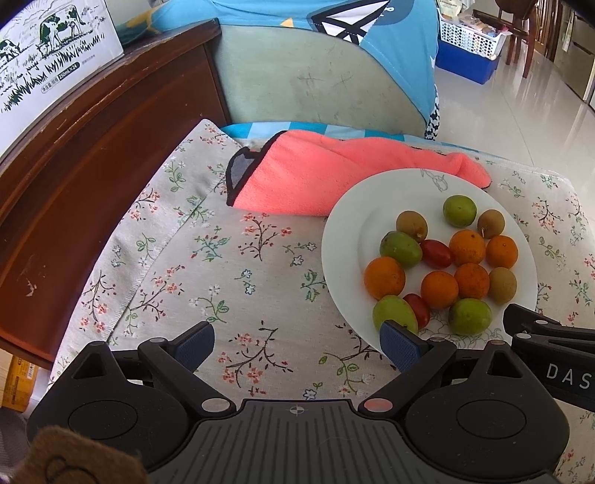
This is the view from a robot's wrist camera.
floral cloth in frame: True
